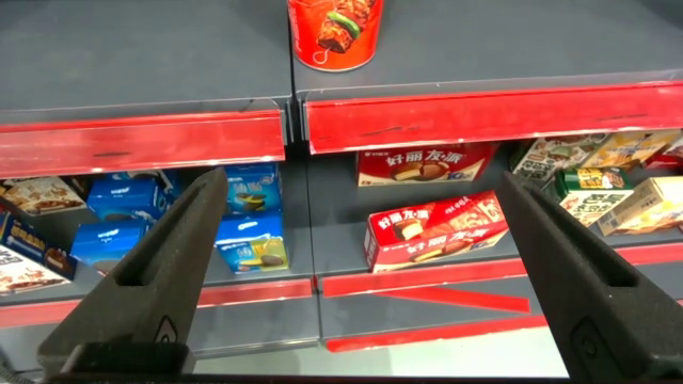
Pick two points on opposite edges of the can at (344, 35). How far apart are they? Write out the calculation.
Physical size ≈ 6.2 cm
Edge pixels: (292, 35), (377, 35)
Apparent size = 377 − 292 = 85 px
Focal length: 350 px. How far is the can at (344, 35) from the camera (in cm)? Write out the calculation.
Distance = focal length × physical size ÷ apparent size = 350 × 6.2 ÷ 85 = 25.5 cm
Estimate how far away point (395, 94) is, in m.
0.265
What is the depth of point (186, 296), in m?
0.089
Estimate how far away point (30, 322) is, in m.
0.596
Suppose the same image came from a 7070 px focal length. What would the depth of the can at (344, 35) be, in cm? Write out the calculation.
Distance = focal length × physical size ÷ apparent size = 7070 × 6.2 ÷ 85 = 515.7 cm
